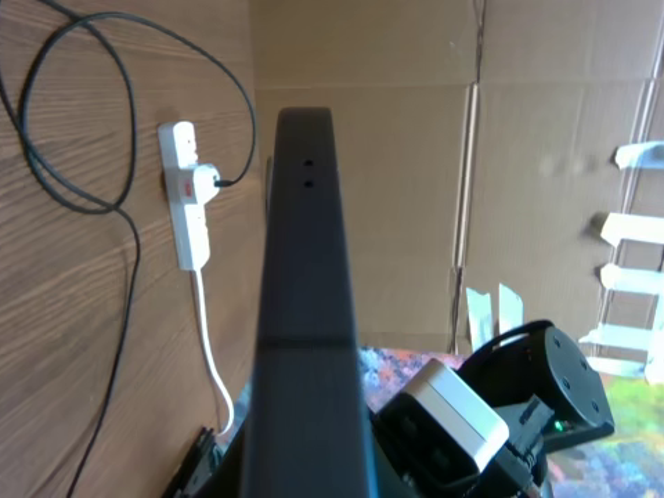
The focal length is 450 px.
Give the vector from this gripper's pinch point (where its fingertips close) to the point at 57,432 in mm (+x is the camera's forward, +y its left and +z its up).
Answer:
(319, 257, -141)

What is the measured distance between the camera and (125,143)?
0.506m

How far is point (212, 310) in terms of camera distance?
0.757 m

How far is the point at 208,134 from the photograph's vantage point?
0.721m

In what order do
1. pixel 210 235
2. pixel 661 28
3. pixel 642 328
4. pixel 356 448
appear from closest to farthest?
pixel 356 448
pixel 210 235
pixel 661 28
pixel 642 328

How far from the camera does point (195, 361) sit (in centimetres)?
70.4

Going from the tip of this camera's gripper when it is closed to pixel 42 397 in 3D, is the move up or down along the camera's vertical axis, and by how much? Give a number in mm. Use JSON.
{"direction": "down", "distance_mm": 102}

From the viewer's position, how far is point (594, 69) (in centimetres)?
83.4

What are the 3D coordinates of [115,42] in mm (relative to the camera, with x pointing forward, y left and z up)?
(485, 240, 229)

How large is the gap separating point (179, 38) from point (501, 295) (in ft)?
2.641

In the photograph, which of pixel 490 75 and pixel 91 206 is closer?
pixel 91 206

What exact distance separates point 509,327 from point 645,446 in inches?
17.96

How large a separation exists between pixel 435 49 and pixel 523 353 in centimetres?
75.7

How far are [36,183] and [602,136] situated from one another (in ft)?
3.029

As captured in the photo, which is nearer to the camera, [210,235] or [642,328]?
[210,235]

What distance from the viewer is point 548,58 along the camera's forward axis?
0.840 meters

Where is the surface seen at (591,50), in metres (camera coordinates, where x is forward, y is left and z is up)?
(0.825, -0.467, 0.358)

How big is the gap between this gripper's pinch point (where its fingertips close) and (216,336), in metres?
0.723

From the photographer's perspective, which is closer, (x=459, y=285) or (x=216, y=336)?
(x=216, y=336)

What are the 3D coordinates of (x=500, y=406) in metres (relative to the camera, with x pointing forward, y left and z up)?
(0.256, -0.094, -0.088)

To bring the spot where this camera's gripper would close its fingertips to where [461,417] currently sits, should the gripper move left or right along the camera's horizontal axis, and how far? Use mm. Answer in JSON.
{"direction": "right", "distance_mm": 57}

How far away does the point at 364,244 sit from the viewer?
101.5 cm

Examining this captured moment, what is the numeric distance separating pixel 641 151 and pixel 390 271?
53.3 centimetres

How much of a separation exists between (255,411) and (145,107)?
0.565m

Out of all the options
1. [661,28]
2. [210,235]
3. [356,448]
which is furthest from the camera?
[661,28]

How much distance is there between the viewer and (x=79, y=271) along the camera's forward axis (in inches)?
17.32

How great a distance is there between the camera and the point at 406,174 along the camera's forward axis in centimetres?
94.8
